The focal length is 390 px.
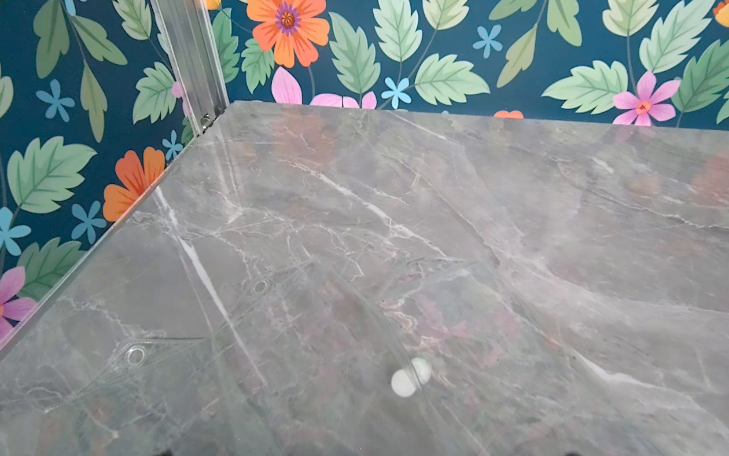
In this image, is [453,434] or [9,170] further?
[9,170]

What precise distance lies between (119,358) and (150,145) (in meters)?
0.28

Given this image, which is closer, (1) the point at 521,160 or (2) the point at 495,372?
(2) the point at 495,372

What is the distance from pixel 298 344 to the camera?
0.21 m

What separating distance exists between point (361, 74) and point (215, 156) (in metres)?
0.19

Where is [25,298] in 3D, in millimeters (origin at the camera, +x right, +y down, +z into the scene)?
(-261, 51, 302)

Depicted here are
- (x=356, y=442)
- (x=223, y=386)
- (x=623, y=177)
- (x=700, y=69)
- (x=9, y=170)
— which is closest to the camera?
(x=356, y=442)

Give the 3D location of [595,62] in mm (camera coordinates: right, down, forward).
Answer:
(230, -153, 390)

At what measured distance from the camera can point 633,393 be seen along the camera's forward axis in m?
0.18

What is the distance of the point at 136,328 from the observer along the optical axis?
0.23 m

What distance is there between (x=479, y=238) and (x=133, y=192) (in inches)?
13.57

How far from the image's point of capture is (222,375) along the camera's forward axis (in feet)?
0.66

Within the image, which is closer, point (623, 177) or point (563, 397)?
point (563, 397)

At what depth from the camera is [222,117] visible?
425 mm

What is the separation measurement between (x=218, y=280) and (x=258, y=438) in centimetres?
10.5

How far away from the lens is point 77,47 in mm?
341

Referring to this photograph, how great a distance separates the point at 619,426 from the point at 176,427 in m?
0.21

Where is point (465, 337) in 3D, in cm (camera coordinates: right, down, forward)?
(5.6, 5.8, 21.3)

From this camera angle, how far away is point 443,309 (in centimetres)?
22.7

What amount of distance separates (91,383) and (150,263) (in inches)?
3.29

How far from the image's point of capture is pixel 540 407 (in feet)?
0.60

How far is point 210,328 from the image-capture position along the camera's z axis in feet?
0.73

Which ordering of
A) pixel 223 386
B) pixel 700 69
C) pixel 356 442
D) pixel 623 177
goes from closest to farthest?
pixel 356 442 < pixel 223 386 < pixel 623 177 < pixel 700 69
